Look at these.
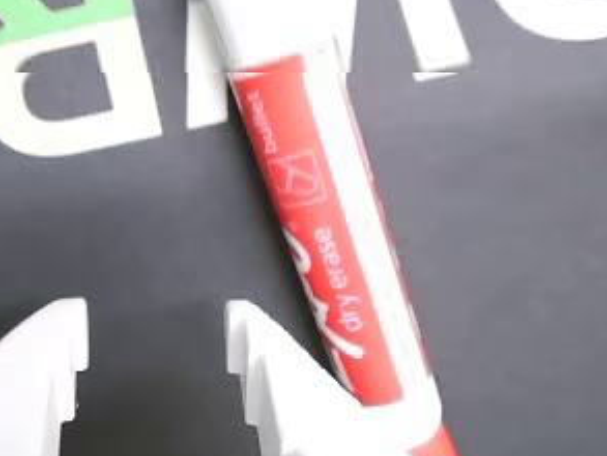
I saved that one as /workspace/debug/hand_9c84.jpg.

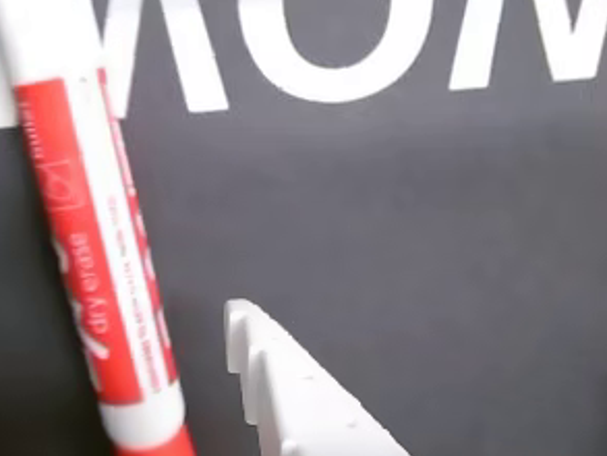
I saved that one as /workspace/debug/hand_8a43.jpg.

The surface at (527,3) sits 0.124 meters from the camera.
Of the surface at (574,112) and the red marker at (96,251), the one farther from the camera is the surface at (574,112).
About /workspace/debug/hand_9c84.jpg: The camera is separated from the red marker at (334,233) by 0.100 meters.
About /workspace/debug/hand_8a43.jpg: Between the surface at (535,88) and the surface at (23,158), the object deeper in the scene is the surface at (535,88).
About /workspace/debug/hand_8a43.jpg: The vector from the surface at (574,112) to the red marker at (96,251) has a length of 0.110 meters.
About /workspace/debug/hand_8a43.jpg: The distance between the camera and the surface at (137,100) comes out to 0.104 meters.
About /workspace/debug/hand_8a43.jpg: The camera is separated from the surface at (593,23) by 0.130 meters.
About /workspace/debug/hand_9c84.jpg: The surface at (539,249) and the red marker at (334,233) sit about 0.046 meters from each other.
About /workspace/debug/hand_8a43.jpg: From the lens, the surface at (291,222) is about 0.120 meters away.
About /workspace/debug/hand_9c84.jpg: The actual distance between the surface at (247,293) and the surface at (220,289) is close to 0.006 meters.
